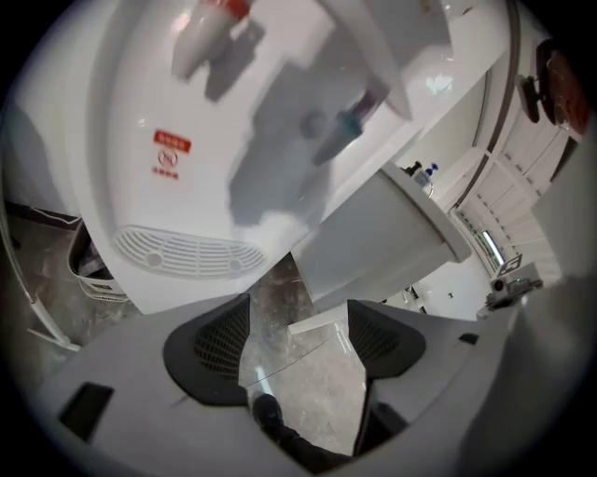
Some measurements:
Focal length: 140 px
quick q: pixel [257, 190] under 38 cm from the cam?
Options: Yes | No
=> Yes
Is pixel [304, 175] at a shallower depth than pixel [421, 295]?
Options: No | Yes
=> Yes
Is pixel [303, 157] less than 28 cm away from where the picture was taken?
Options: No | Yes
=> Yes
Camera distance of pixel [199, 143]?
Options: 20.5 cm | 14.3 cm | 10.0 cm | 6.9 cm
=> 10.0 cm
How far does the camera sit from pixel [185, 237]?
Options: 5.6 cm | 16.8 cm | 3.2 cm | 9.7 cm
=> 16.8 cm
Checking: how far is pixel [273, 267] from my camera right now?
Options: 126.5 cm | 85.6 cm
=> 85.6 cm
